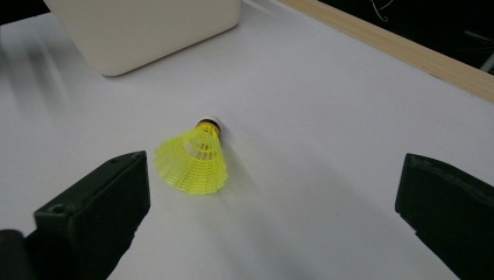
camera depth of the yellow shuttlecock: 25 cm
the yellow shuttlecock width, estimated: 6 cm
